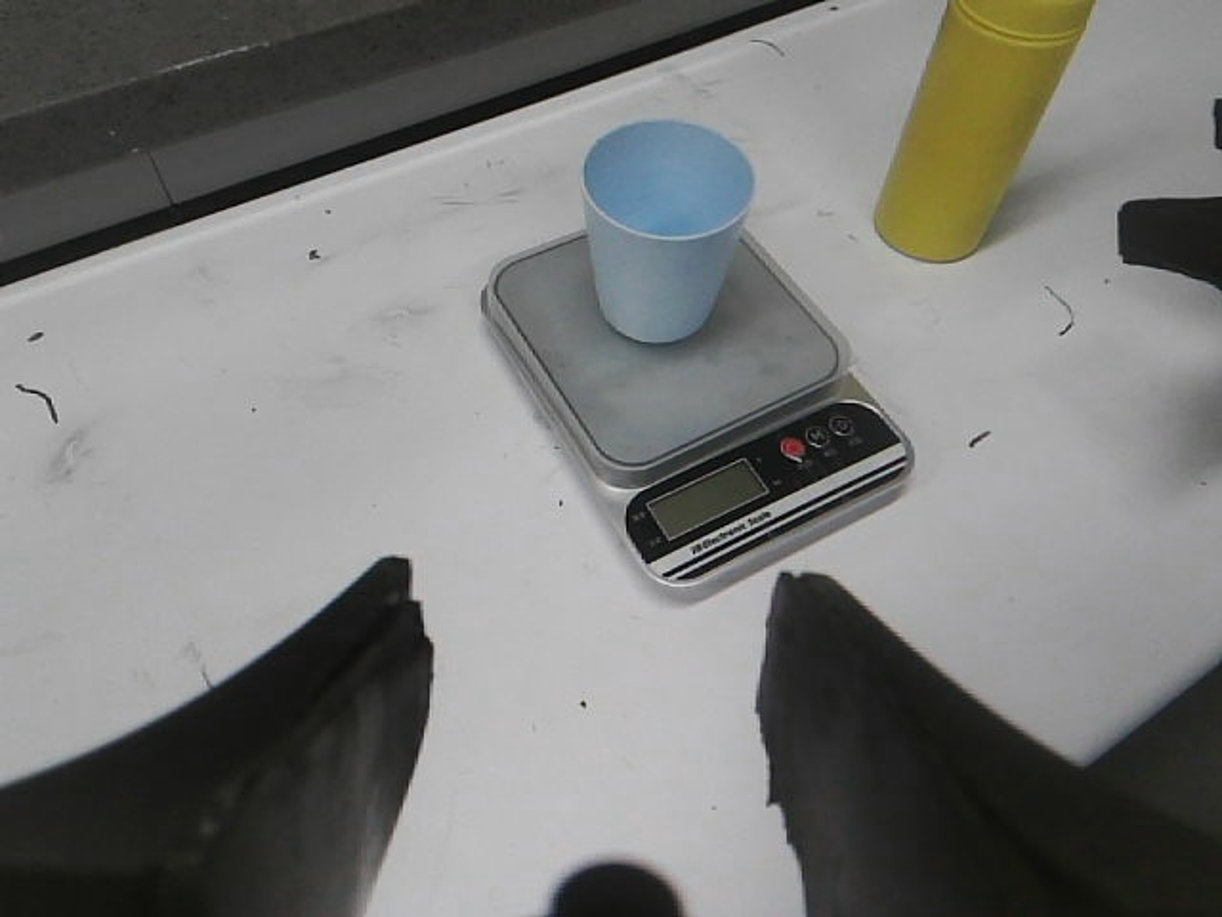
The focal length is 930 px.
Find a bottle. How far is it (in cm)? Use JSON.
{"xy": [999, 56], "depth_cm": 43.5}
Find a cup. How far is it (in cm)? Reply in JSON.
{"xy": [669, 186], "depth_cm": 43.6}
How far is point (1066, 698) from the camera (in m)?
0.40
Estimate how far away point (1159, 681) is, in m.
0.40
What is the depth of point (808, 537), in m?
0.43
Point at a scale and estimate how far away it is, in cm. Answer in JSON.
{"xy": [732, 444], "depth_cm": 43.9}
